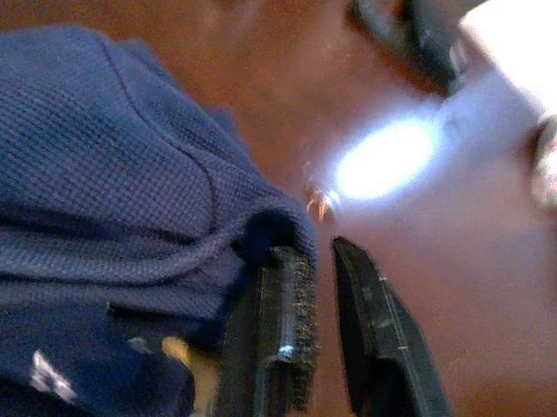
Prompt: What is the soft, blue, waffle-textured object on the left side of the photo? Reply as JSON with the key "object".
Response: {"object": "cloth"}

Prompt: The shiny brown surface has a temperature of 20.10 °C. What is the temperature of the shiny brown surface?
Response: 20.10 °C

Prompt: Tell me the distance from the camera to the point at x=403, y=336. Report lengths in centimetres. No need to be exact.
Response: 7

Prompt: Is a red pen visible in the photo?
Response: No, there is no red pen in view.

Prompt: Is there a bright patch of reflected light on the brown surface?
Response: Yes, a bright patch of light is reflected on the brown surface.

